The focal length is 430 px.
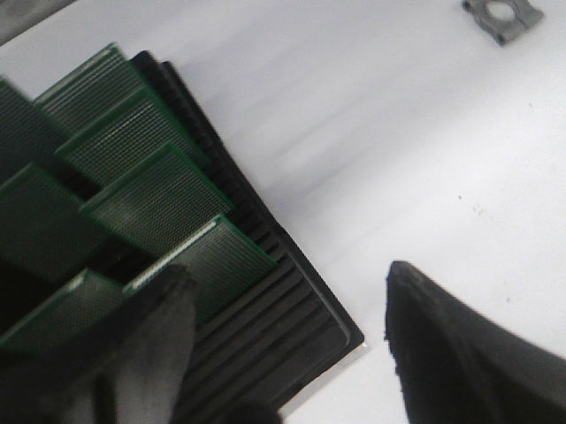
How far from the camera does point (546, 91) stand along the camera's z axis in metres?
0.328

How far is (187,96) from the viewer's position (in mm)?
351

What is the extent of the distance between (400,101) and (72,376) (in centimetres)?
31.3

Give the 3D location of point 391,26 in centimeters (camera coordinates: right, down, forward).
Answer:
(8.9, -13.6, 35.9)

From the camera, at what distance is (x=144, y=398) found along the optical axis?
9.1 centimetres

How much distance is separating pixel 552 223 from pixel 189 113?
0.265 meters

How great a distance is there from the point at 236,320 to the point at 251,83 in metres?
0.189

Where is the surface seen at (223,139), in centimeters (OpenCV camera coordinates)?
(-4.8, -4.2, 34.4)

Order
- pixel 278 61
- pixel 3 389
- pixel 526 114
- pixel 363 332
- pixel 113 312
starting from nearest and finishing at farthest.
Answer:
pixel 3 389 < pixel 113 312 < pixel 363 332 < pixel 526 114 < pixel 278 61

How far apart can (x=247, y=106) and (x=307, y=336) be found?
185mm

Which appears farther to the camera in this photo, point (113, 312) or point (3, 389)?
point (113, 312)

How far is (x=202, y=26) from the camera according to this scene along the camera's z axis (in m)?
0.378

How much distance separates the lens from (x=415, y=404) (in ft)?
0.337

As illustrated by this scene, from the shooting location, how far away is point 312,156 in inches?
13.05

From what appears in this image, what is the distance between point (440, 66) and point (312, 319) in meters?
0.220

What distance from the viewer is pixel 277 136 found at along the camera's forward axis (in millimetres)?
339

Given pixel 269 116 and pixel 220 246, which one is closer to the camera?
pixel 220 246

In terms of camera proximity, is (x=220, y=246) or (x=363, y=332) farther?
(x=363, y=332)

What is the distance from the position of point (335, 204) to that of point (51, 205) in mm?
187

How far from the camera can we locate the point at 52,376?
68 mm

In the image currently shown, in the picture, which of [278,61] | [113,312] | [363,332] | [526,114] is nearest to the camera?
[113,312]

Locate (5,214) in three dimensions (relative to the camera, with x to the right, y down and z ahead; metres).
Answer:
(-0.162, 0.013, 0.254)

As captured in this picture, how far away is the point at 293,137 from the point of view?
13.31 inches
